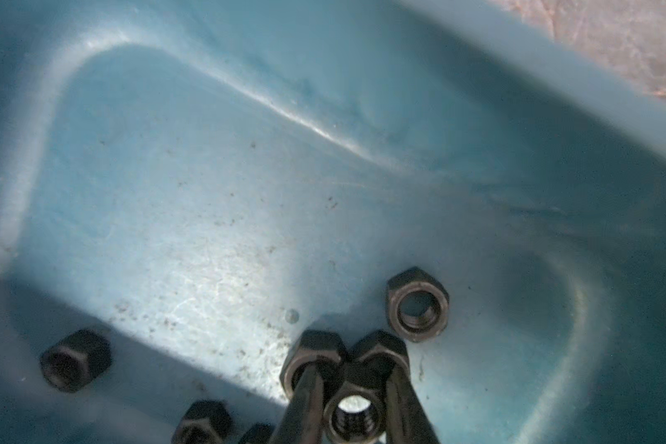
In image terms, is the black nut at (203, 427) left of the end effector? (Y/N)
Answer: Y.
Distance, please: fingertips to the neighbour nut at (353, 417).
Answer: 8 mm.
